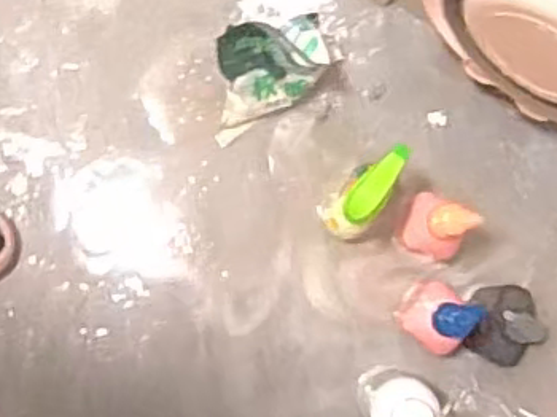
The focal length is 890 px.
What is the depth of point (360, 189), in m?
0.97
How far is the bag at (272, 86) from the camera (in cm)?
107.4
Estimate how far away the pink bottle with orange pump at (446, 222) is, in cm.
101.8
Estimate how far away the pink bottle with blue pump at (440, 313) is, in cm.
101.0
